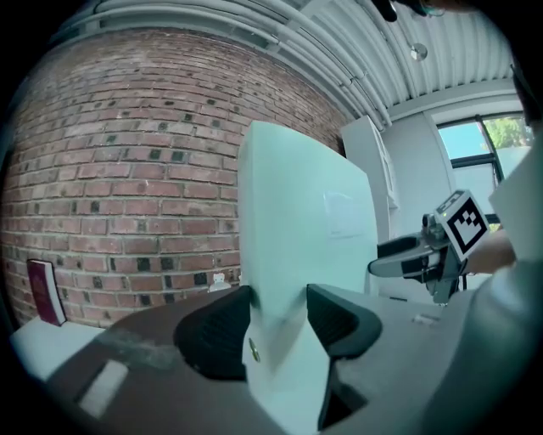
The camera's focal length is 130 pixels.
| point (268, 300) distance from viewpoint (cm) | 8.5 |
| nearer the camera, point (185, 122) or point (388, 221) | point (185, 122) |
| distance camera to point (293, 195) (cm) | 10.3 |
